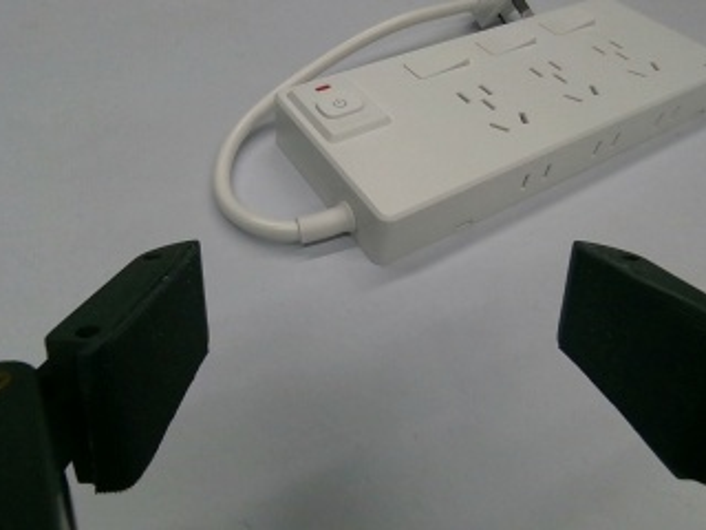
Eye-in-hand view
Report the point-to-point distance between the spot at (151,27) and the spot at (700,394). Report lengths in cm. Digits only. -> 31.2
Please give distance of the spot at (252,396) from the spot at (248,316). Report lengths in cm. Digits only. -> 2.9
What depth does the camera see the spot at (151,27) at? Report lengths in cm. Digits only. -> 27.9
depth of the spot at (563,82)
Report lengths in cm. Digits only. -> 21.6
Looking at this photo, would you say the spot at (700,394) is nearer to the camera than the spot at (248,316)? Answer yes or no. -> yes
